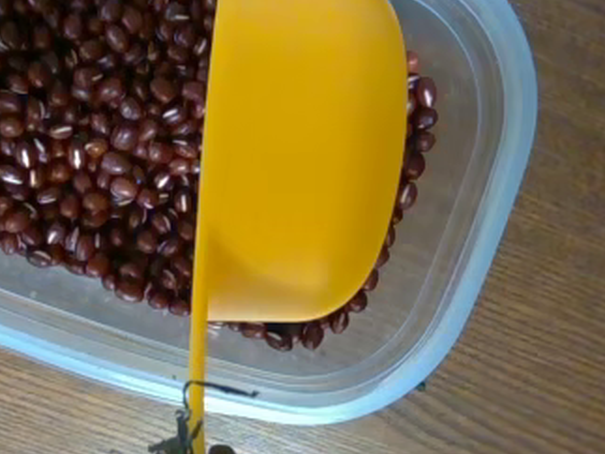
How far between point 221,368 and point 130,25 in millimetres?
93

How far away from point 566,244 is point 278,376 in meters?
0.139

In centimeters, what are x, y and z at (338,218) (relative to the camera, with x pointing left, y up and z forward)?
(-0.5, 0.1, 10.3)

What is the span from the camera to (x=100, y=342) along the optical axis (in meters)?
0.137

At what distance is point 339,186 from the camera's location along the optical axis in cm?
10.3

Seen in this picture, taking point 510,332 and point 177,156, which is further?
point 510,332

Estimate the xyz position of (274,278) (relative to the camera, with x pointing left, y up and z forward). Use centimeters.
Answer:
(0.5, -0.8, 9.9)

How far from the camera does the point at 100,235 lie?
164 mm

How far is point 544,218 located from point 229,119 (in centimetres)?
17.2

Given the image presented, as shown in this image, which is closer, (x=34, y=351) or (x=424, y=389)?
(x=34, y=351)

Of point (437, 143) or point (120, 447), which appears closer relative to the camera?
point (437, 143)

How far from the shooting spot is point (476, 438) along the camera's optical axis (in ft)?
0.782

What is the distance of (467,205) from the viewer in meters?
0.155

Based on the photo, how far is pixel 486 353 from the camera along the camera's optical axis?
0.776ft

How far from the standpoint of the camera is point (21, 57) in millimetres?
150

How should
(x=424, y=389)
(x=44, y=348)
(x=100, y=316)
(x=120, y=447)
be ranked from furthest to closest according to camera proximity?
(x=424, y=389) > (x=120, y=447) > (x=100, y=316) > (x=44, y=348)

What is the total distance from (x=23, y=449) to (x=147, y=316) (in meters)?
0.083

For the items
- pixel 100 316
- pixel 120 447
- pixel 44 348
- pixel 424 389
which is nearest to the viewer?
pixel 44 348

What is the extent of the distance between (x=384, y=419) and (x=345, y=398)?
89 mm

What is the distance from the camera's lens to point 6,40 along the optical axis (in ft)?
0.474

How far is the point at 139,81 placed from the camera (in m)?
0.165

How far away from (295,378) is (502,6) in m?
0.098

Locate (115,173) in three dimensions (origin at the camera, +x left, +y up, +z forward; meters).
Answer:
(0.051, 0.015, 0.161)
